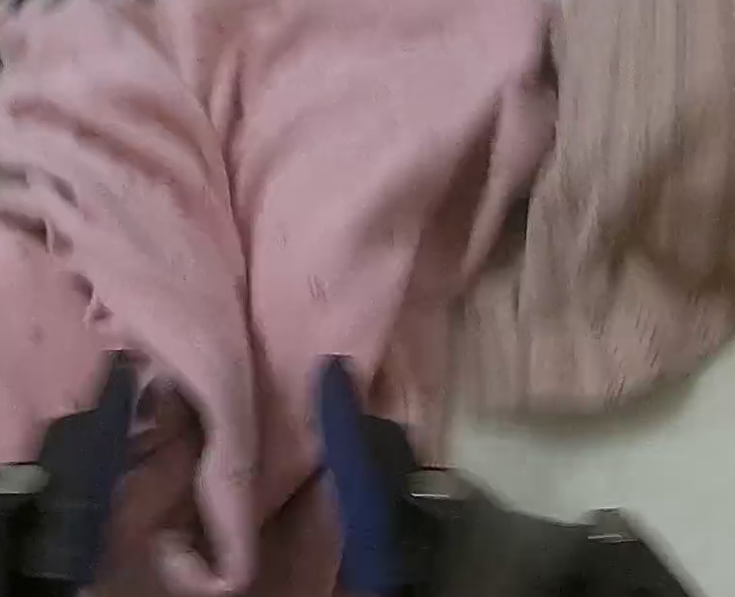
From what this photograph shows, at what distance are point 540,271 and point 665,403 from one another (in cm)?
4.7

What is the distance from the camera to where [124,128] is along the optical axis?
17.4cm

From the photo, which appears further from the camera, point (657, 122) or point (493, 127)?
point (493, 127)

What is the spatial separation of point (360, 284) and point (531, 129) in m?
0.06

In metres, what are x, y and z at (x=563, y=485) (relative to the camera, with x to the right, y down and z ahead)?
(0.050, 0.046, 0.136)

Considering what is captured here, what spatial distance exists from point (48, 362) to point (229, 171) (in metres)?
0.08

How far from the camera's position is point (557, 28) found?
0.18 meters

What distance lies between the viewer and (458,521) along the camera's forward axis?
0.08 meters

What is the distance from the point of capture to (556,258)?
0.14 metres

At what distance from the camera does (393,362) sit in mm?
156

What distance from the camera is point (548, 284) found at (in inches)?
5.73

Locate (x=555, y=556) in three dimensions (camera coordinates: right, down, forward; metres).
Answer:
(0.029, 0.037, 0.077)

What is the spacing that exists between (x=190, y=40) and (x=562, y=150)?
149mm

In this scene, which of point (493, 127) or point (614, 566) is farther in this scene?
point (493, 127)

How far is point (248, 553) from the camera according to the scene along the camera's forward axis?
4.88 inches

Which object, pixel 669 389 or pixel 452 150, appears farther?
pixel 452 150

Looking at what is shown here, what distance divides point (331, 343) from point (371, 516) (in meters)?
0.07

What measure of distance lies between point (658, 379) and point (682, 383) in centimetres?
1.4

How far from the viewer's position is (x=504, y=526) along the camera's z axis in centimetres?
8.0

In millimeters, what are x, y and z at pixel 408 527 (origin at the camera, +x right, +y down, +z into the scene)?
(7, 33, 82)

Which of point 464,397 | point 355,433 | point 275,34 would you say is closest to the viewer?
point 355,433

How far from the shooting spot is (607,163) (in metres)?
0.13

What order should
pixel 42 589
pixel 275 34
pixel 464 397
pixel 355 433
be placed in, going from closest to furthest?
pixel 42 589, pixel 355 433, pixel 464 397, pixel 275 34
